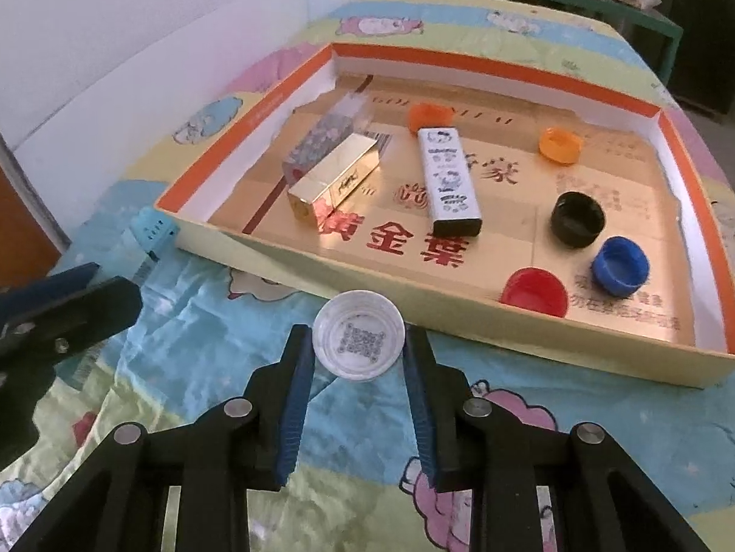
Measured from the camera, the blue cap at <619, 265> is 16 centimeters away.
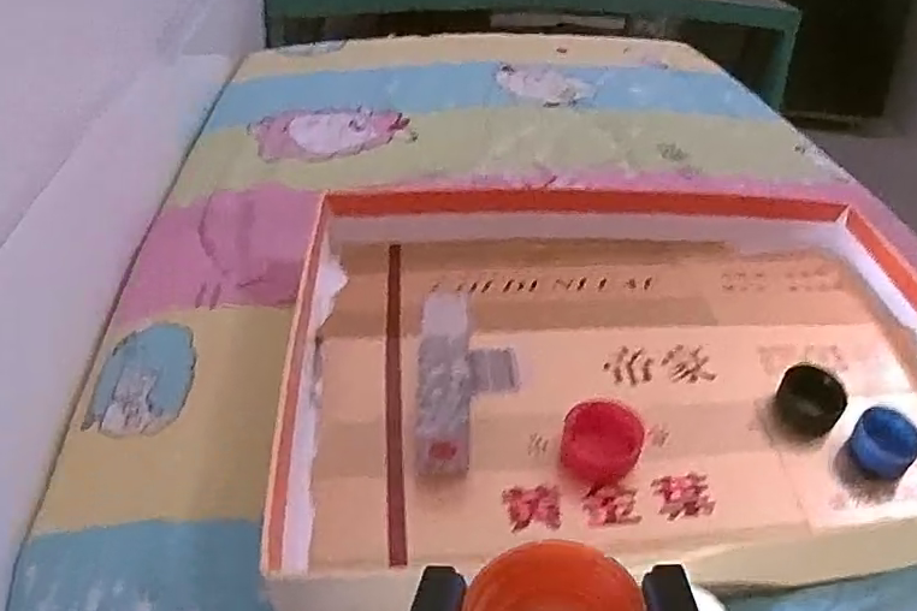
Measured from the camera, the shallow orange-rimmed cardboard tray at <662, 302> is 35 centimeters away.
